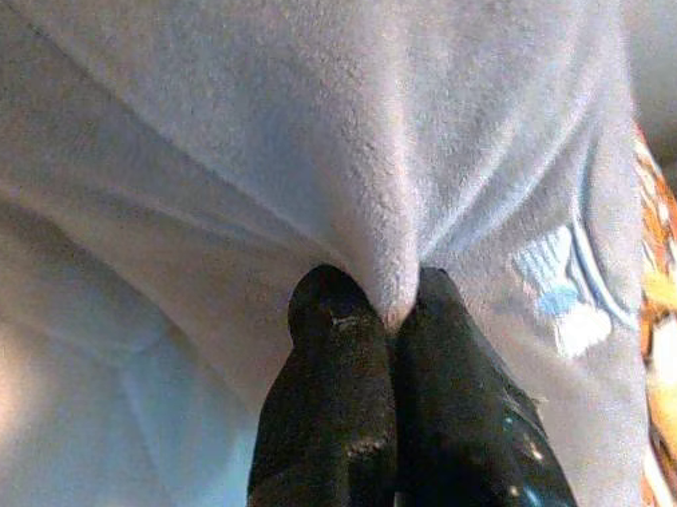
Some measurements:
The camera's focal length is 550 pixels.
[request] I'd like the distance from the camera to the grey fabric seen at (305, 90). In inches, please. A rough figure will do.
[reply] I'd estimate 3 in.
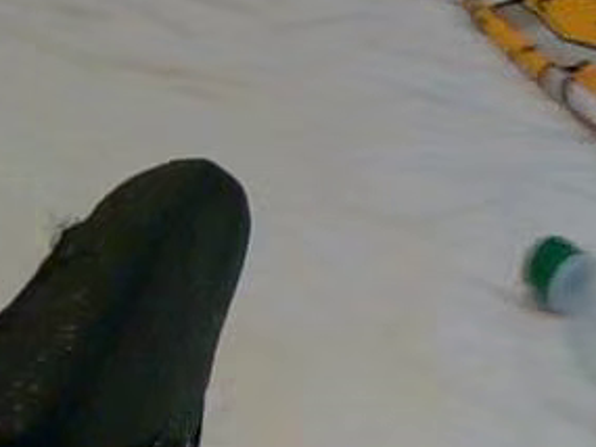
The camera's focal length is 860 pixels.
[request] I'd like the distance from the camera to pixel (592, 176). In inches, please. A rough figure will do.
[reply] I'd estimate 20 in.
